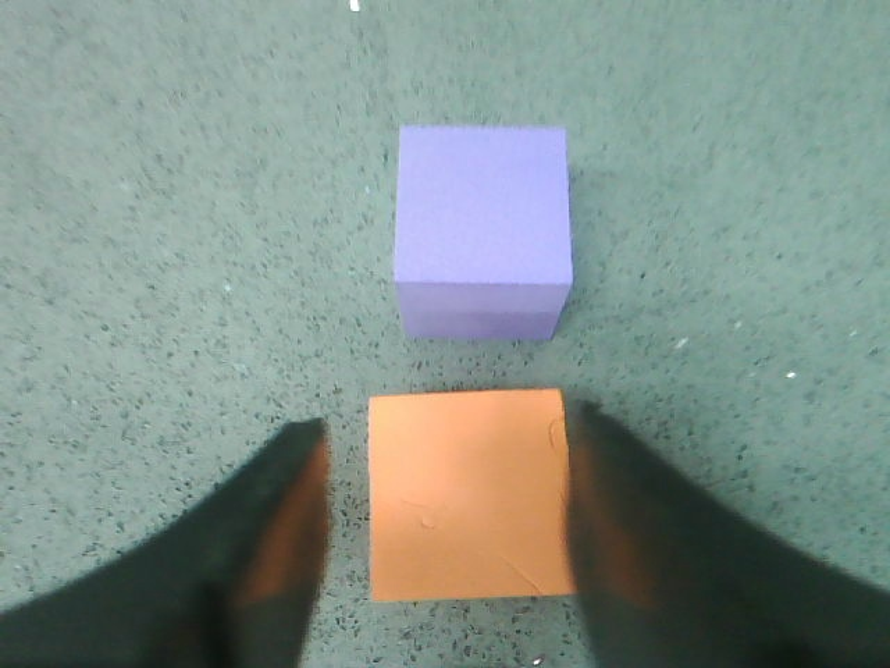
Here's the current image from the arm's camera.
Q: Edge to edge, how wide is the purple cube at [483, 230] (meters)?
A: Maybe 0.061 m.
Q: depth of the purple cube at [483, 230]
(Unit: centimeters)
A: Roughly 23.7 cm.
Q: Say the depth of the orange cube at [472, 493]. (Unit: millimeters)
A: About 209 mm from the camera.
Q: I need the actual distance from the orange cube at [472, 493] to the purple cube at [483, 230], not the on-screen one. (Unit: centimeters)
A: ~8.8 cm
